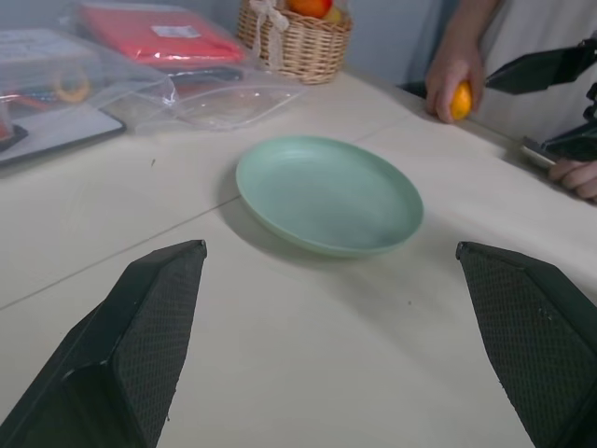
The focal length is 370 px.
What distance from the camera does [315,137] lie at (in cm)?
43.2

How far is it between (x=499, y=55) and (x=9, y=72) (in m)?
0.67

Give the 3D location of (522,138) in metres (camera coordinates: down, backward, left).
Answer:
(-0.136, -0.575, -0.351)

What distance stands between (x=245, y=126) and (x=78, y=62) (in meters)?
0.19

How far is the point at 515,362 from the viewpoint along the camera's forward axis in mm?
77

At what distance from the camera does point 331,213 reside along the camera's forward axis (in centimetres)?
36.0

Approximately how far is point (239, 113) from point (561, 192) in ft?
1.51

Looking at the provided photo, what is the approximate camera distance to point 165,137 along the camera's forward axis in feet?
1.36

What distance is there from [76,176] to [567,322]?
37.5cm

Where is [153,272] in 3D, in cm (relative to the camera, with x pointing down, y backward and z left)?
(1.0, -7.5, 3.0)

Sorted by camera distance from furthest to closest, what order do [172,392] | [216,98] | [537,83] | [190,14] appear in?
[190,14] → [216,98] → [537,83] → [172,392]

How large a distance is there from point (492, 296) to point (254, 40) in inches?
23.12

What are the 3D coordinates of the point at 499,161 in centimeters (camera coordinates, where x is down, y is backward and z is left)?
(-9.7, -55.5, -30.3)

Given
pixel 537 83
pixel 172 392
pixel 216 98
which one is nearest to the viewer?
pixel 172 392

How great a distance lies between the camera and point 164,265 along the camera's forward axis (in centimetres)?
7.7

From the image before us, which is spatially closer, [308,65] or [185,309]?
[185,309]

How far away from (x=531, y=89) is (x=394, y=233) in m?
0.16

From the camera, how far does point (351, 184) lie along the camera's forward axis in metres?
0.41

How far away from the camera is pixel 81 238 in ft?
0.92

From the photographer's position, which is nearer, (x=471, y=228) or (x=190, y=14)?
(x=471, y=228)

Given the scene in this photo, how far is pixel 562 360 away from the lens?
0.06m

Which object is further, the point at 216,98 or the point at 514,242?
the point at 216,98

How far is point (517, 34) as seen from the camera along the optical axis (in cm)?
58.2
